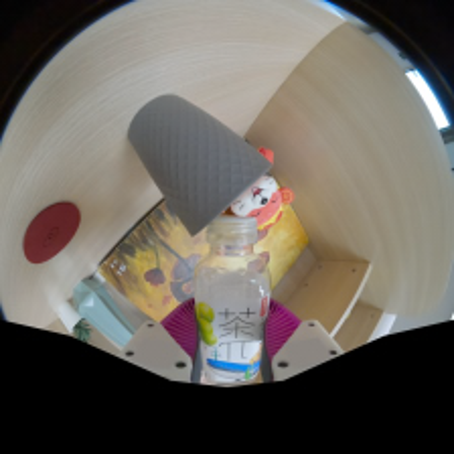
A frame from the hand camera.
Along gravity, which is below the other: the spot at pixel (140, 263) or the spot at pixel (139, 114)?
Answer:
spot at pixel (139, 114)
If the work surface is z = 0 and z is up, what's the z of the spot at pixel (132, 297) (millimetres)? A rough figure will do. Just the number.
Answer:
113
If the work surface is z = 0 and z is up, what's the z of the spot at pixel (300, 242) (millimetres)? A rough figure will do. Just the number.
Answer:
367
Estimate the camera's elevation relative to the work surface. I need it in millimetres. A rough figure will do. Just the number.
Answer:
101
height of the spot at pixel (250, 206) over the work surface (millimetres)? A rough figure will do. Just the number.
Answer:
146
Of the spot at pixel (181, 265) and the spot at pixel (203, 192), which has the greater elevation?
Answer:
spot at pixel (181, 265)
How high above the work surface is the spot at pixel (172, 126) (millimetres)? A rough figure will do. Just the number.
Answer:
39
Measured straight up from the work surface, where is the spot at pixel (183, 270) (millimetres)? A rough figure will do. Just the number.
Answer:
154
